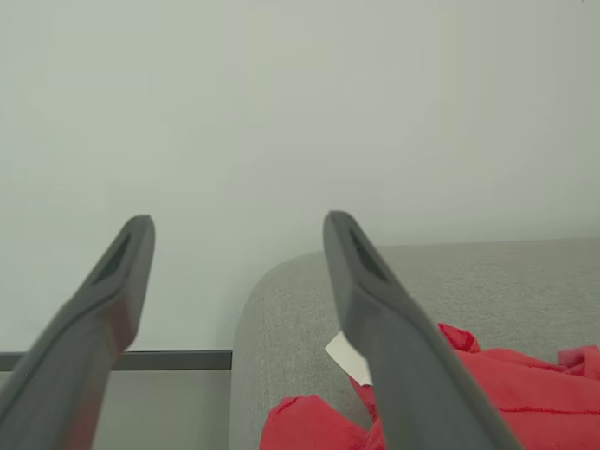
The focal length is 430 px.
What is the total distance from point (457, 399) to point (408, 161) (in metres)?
0.504

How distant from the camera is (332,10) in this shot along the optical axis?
0.446m

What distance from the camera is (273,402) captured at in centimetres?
32.6

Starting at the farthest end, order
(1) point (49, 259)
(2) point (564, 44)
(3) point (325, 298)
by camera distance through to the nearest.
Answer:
(1) point (49, 259), (2) point (564, 44), (3) point (325, 298)

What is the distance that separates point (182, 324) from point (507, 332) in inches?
19.09

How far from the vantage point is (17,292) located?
616 millimetres

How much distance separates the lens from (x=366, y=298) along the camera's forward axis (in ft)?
0.277

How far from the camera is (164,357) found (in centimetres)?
71.6

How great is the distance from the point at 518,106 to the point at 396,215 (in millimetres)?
182

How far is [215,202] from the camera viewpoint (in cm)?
55.8

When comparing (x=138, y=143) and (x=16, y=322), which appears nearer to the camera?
(x=138, y=143)

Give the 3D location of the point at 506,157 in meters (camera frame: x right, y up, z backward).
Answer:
(0.242, 0.081, -0.555)

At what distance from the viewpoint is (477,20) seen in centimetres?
46.4

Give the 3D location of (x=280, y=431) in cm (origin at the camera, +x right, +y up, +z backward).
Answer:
(-1.2, -12.5, -26.2)

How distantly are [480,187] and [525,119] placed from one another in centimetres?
9.2

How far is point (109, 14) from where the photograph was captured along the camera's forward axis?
16.56 inches

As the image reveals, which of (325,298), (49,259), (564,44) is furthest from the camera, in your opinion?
(49,259)

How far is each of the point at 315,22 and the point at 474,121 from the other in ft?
0.712

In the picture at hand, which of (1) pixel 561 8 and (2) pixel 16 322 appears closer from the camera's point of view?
(1) pixel 561 8

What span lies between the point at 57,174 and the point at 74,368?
0.538 m

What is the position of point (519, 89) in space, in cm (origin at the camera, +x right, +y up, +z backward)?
(23.6, 14.9, -50.8)

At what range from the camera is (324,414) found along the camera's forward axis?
0.249 metres

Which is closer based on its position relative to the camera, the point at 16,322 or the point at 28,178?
the point at 28,178
